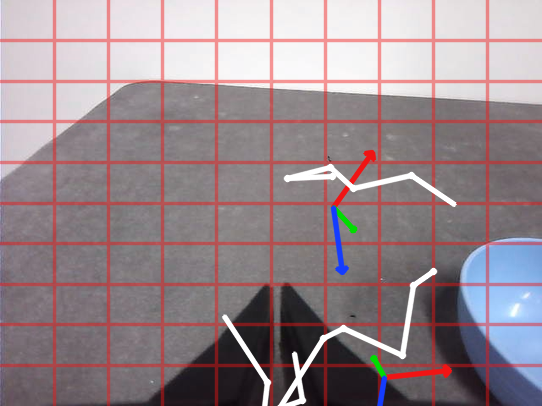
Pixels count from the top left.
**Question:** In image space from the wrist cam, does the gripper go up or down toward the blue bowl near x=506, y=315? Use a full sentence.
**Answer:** From the wrist cam's viewpoint, getting the tool on the blue bowl near x=506, y=315 means going down.

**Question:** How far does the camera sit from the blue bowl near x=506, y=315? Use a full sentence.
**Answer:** The estimated depth of the blue bowl near x=506, y=315 from the camera is 0.266 meters.

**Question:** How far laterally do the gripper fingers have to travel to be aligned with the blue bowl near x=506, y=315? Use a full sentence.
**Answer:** Relative to the jaws, the side-to-side position of the blue bowl near x=506, y=315 is 0.157 meters to the right.

